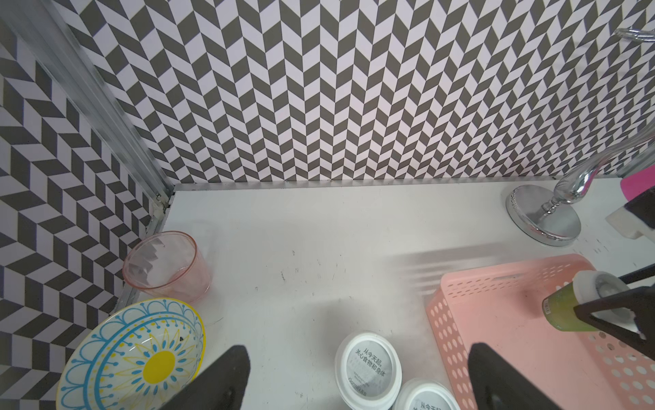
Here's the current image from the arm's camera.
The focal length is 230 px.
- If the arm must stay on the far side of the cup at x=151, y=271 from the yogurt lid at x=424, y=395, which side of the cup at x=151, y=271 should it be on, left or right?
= left
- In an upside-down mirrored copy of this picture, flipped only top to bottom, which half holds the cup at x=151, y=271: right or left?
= left
